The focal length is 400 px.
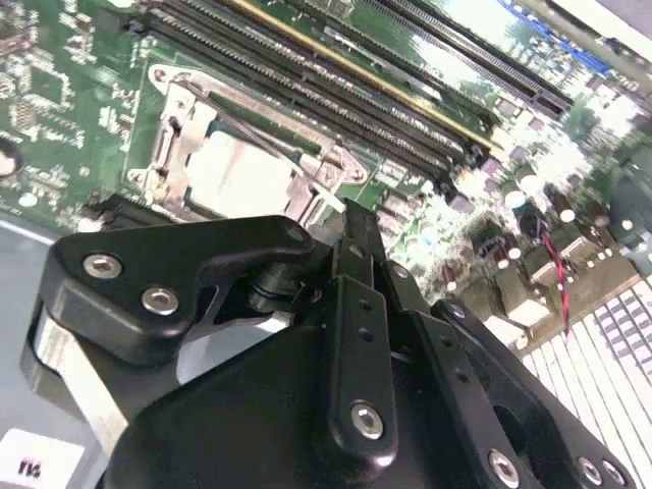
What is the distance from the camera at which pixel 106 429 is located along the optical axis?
6.4 centimetres

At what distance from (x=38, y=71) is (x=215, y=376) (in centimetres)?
17.9

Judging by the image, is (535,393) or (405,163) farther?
(405,163)

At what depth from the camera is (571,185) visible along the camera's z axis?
18.4 centimetres

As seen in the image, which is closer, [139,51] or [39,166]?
[139,51]

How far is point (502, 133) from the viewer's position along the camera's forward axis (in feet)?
0.495

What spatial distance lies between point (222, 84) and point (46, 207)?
0.438ft

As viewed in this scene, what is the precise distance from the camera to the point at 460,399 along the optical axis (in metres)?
0.075

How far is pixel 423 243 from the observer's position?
8.21 inches

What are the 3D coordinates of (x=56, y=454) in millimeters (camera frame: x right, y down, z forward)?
(-113, 89, 168)

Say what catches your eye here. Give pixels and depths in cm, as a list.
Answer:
- thin retention lever (259, 136): 17.7 cm
- cpu (239, 176): 18.8 cm

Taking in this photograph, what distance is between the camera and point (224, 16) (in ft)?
0.497

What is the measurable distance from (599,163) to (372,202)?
0.102 metres

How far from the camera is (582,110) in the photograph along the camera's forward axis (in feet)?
0.533

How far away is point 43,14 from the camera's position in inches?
6.23

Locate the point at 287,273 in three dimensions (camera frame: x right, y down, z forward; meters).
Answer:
(-0.010, 0.008, 0.108)

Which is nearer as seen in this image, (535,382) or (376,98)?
(535,382)

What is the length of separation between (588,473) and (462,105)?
128 mm
